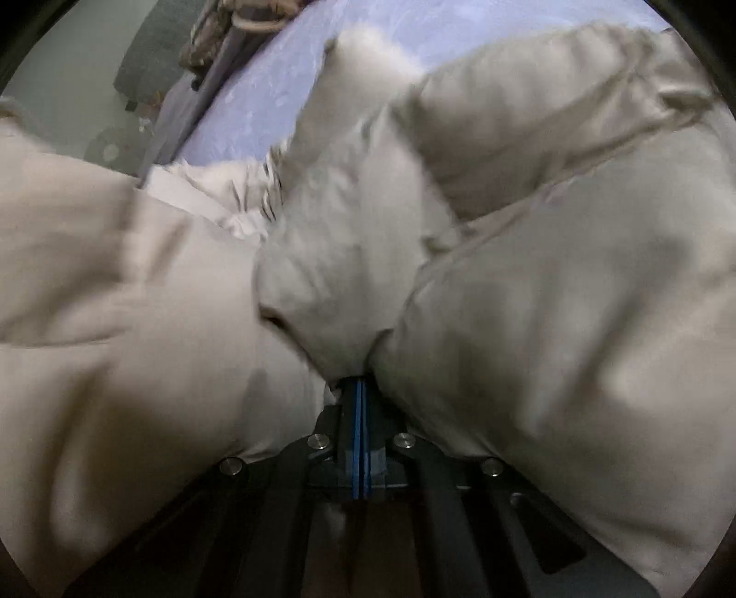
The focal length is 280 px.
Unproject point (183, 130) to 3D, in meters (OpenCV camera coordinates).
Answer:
(-0.400, -0.417, 0.450)

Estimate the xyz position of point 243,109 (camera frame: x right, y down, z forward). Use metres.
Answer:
(-0.150, -0.265, 0.273)

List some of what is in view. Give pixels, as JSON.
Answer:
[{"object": "bedspread", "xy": [368, 50]}, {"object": "jacket", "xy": [552, 285]}]

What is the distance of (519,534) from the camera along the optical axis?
0.036 m

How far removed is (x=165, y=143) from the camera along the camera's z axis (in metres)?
0.554

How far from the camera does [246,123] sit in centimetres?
25.4

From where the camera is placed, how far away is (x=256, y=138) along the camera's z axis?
225 mm

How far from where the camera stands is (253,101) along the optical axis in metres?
0.257

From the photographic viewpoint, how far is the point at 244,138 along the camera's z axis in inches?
9.66

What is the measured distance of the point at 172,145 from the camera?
0.502 meters

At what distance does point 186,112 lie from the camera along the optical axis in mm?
515
